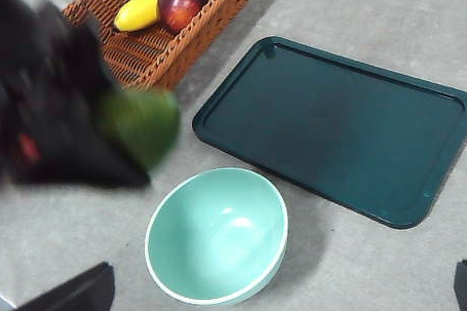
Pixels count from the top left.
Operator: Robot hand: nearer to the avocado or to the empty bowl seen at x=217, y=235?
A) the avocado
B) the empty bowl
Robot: A
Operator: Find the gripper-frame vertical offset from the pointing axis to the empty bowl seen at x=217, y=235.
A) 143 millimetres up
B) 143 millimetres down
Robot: B
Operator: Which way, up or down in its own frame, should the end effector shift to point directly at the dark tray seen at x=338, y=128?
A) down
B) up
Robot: A
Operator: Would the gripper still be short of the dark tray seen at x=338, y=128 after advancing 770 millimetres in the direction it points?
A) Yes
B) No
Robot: B
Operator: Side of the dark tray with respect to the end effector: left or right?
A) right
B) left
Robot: A
